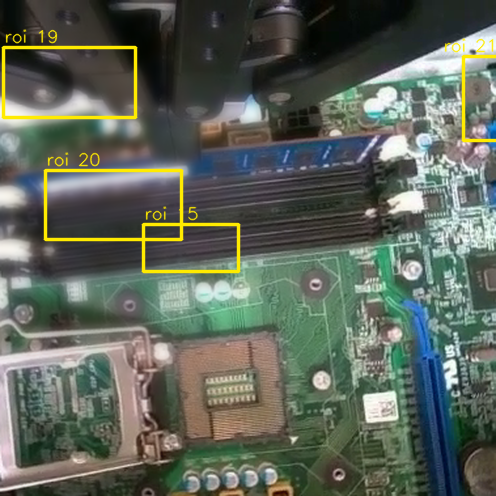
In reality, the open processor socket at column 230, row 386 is 4 cm wide.
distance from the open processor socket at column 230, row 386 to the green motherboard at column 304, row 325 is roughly 4 cm
